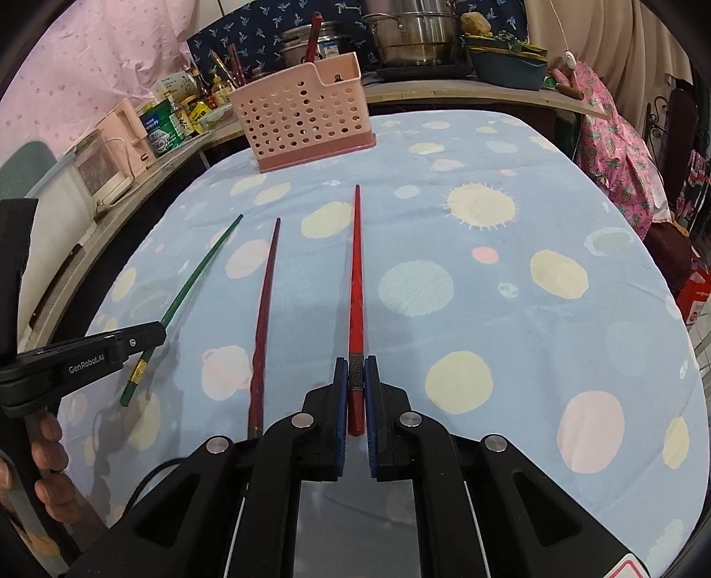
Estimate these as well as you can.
[request] How far would I have to move to get from point <174, 314> to point <471, 238> in a straight line, in centimetres? Tell me briefly.
[reply] Close to 26.8 centimetres.
[request] When you look at this photo, can you tell me which of the two, point <258, 174> or point <174, 314>, is positioned farther away from the camera that took it? Tell me briefly.
[reply] It's point <258, 174>.
[request] point <489, 426> or point <481, 264> nearer to camera
Tell me briefly.
[reply] The closer one is point <489, 426>.
[request] Assess if point <317, 122> is at a larger distance from the camera than point <471, 238>.
[reply] yes
[request] What's the camera depth reading for point <360, 503>, in centimetres? Tell me briefly.
[reply] It's about 10.5 centimetres away.
[request] For the log: distance between point <481, 264> and point <489, 426>, in centimetres? Tell me briefly.
[reply] Around 10.8 centimetres.
